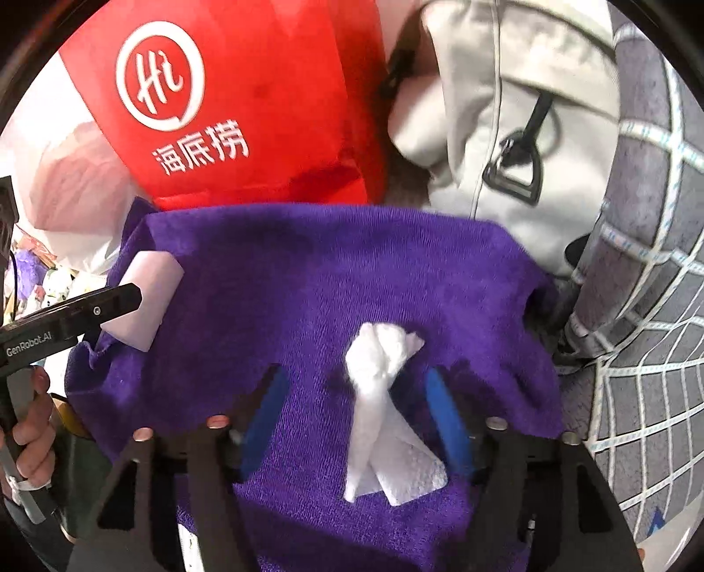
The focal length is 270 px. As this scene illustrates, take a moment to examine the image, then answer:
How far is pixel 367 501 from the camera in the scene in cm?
10.6

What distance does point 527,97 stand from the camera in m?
0.084

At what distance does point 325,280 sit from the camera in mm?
173

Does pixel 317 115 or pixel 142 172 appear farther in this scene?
pixel 142 172

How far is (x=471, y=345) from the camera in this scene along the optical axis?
12.1 cm

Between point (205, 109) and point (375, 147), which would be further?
point (375, 147)

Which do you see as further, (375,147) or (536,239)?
(375,147)

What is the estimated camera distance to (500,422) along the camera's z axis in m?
0.075

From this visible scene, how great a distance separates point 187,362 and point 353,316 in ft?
0.403

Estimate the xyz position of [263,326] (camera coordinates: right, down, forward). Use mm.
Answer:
(-60, 17, 166)

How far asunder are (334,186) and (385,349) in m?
0.103

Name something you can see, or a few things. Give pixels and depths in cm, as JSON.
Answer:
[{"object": "pale grey backpack", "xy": [506, 110], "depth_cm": 9.7}, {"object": "twisted white paper tissue", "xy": [379, 396], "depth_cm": 11.7}]

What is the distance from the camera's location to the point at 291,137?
0.130 meters

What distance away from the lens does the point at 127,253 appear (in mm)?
196

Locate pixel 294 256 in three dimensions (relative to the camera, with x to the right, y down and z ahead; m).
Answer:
(-0.044, -0.029, 0.183)

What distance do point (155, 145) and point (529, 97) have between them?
240 mm

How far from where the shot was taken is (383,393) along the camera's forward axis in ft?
0.387

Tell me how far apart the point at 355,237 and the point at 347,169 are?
4.3 centimetres
